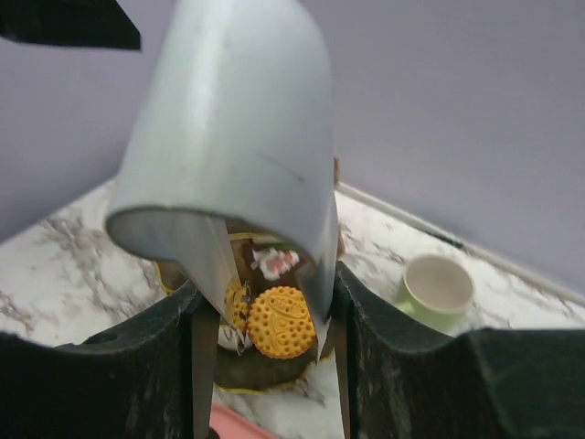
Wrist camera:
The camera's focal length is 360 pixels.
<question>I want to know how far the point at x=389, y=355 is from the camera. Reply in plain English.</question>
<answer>The image puts the point at x=389, y=355 at a depth of 2.6 inches.</answer>
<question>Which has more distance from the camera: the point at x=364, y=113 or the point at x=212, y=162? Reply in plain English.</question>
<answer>Of the pair the point at x=212, y=162 and the point at x=364, y=113, the one farther out is the point at x=364, y=113.</answer>
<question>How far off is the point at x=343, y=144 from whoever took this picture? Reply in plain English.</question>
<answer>Seen from the camera, the point at x=343, y=144 lies at a depth of 25.3 inches.</answer>
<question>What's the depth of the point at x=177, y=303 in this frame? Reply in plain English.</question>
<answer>The camera's distance to the point at x=177, y=303 comes out to 4.0 inches.</answer>
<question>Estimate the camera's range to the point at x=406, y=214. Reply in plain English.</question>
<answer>Seen from the camera, the point at x=406, y=214 lies at a depth of 25.0 inches.</answer>
